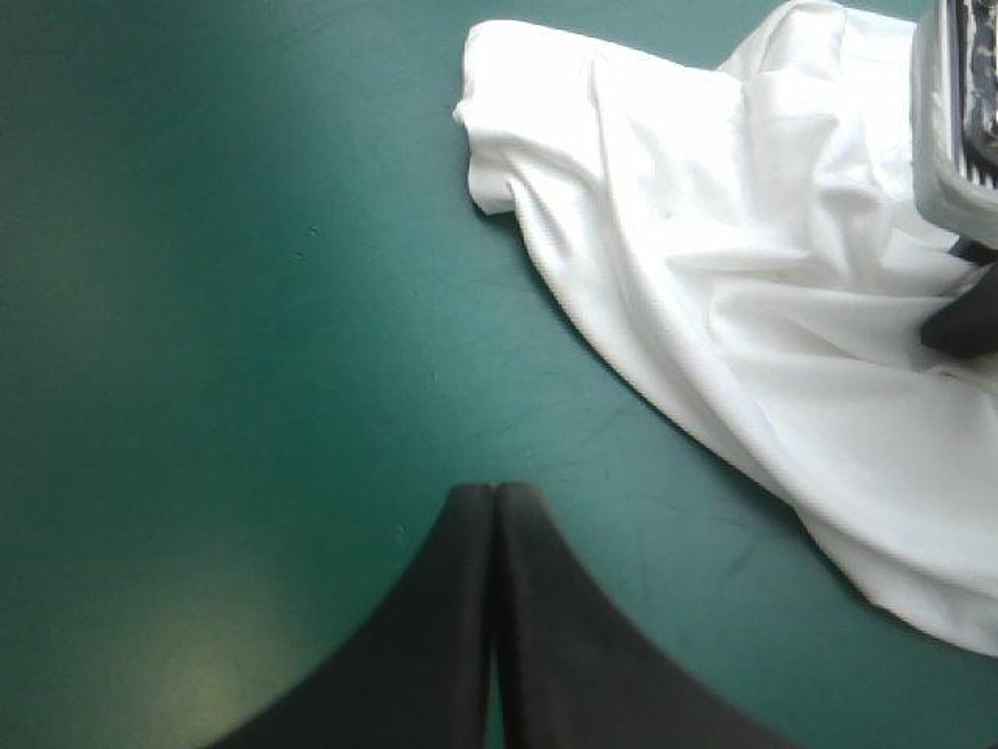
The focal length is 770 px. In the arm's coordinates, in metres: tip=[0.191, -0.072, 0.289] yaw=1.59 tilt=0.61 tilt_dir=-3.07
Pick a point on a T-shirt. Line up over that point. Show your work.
T-shirt: pixel (747, 312)
Spot straight below the gripper: (518, 532)
Gap right in the picture ≈ 0.105 m
Gap up in the picture ≈ 0.092 m
Picture right, in the arm's axes = (cos(yaw), sin(yaw)) = (cos(1.59), sin(1.59)) = (-0.019, 1.000)
Picture up, in the arm's axes = (-sin(yaw), cos(yaw)) = (-1.000, -0.019)
Move = gap right · picture right + gap up · picture up = 0.105 · (-0.019, 1.000) + 0.092 · (-1.000, -0.019) = (-0.094, 0.103) m
New position = tip + move = (0.191, -0.072) + (-0.094, 0.103) = (0.097, 0.031) m
Distance to move = √((-0.094)² + 0.103²) = 0.139 m
Lined up to begin with (within 0.02 m)? 0.139 ≥ 0.02, so no
